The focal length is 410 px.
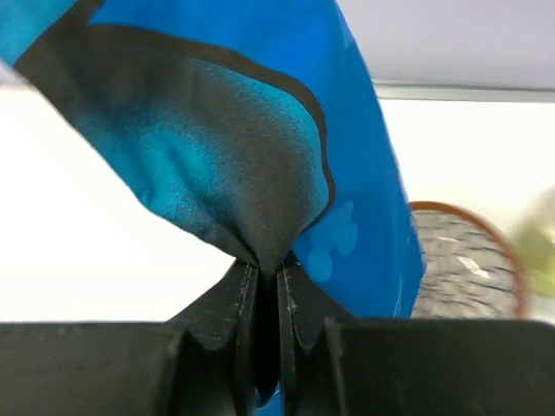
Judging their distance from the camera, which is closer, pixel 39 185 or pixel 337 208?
pixel 337 208

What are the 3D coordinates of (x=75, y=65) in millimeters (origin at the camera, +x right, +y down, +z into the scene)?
(-63, -45, 124)

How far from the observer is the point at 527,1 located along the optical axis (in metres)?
0.464

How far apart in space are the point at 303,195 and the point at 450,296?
1.384ft

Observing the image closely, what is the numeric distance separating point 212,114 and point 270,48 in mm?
34

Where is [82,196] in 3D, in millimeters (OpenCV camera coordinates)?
(-305, -18, 626)

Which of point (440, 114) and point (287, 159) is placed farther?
point (440, 114)

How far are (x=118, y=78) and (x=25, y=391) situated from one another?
0.116 meters

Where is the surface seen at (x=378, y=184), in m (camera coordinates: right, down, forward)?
(0.041, -0.010, 0.167)

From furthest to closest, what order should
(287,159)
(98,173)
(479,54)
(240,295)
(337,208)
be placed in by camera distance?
1. (98,173)
2. (479,54)
3. (337,208)
4. (287,159)
5. (240,295)

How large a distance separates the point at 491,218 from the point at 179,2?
0.499 metres

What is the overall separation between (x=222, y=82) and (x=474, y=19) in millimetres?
485

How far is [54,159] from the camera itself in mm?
664

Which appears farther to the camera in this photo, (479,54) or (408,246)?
(479,54)

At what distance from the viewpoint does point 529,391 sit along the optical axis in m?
0.031

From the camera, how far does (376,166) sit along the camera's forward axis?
0.166m

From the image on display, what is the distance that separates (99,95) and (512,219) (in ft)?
1.734

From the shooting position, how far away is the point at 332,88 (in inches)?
5.88

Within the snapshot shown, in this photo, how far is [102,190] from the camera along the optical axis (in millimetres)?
626

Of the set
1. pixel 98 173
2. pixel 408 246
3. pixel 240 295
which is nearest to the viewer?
pixel 240 295

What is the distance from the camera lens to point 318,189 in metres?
0.137

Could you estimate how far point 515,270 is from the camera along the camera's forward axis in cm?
46.5

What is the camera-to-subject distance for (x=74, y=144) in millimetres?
671
